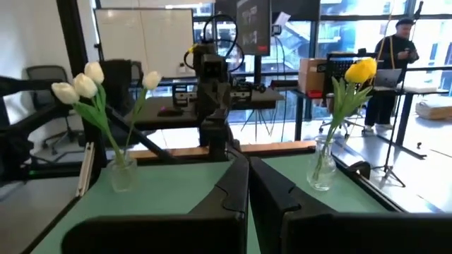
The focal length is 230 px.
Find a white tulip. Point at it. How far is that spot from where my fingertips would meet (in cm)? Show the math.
Where the fingertips would meet: pixel (252, 166), depth ≈ 10.9 cm
White tulip: pixel (66, 94), depth ≈ 41.0 cm
Ahead = object depth - fingertip depth = 41.0 - 10.9 = 30.1 cm
Right of the fingertips ≈ -30.6 cm
Down from the fingertips ≈ -7.7 cm
Straight-line distance = sqrt(ahead^2 + right^2 + down^2) = sqrt(30.1^2 + (-30.6)^2 + (-7.7)^2) = 43.6 cm
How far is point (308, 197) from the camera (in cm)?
6.8
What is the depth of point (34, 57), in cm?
304.1
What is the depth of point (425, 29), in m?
3.42
